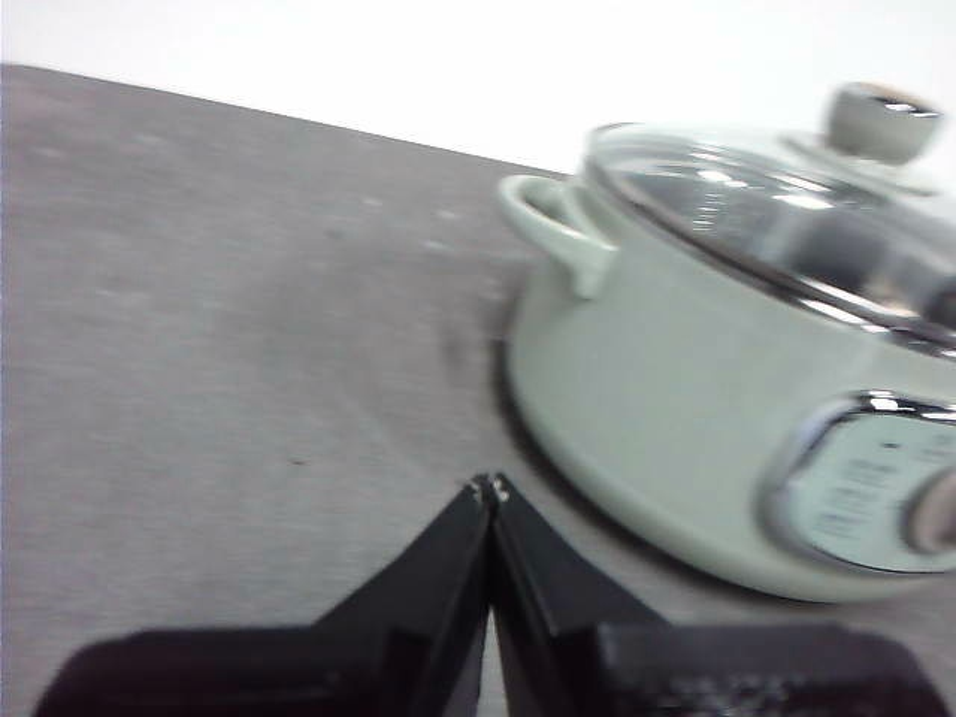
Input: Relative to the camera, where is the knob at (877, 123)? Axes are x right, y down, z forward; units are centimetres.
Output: 15.8, -9.6, 27.7
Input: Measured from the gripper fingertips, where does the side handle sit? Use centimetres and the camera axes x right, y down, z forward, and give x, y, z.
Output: 3.5, -7.1, 13.6
